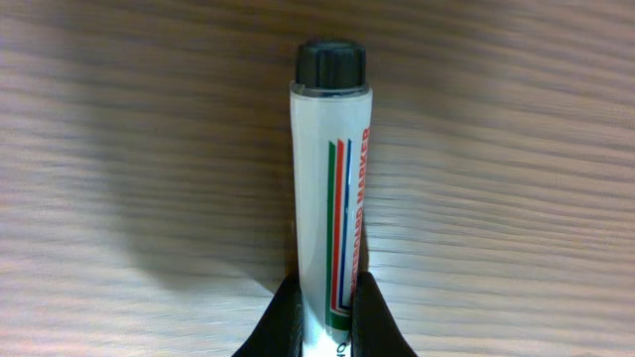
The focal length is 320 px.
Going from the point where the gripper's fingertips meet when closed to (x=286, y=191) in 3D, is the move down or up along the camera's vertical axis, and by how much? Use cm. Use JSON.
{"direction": "up", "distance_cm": 3.0}

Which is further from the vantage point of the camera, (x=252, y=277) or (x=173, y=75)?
(x=252, y=277)

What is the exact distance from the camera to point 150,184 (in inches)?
3.04

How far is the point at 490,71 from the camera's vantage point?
0.243 feet

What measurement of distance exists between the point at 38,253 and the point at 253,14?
0.267 feet

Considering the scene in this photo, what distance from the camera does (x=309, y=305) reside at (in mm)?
80

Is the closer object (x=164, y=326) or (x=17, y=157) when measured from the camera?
(x=17, y=157)

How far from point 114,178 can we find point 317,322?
0.06 m

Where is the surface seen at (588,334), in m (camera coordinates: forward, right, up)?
(0.127, 0.107, -0.062)

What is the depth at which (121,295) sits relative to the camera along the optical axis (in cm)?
9.2

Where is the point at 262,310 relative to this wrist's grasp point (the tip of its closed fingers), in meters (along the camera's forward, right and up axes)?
(0.005, -0.017, -0.008)

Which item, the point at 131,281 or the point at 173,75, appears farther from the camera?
the point at 131,281

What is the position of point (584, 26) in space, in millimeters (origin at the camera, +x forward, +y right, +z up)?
(72, 60, 34)

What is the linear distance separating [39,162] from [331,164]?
6.6 cm

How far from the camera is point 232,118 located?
0.07 meters

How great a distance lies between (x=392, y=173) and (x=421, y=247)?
2.8 cm

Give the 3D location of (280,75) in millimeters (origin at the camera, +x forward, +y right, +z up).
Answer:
(69, -8, 22)

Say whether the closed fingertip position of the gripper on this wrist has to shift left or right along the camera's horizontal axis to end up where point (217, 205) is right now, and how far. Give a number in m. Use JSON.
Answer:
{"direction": "left", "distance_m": 0.025}

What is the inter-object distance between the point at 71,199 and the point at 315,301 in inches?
2.51

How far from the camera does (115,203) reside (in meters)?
0.08

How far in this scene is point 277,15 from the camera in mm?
64

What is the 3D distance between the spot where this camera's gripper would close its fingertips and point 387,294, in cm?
2.5

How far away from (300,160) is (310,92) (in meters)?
0.01

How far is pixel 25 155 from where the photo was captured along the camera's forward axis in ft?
0.23

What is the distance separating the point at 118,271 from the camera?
0.09 metres
